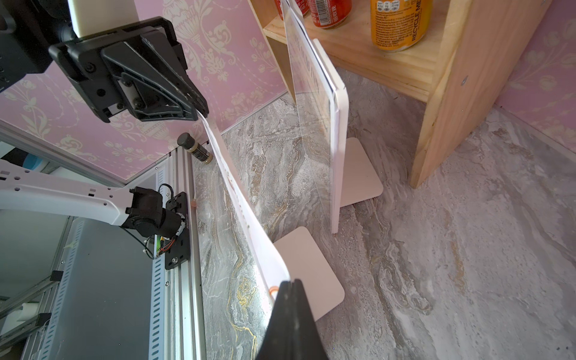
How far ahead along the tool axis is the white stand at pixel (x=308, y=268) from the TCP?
0.212 metres.
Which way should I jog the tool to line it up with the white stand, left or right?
Right.
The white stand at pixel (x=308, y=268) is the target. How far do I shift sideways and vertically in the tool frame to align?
0.036 metres to the right, then 0.231 metres down.
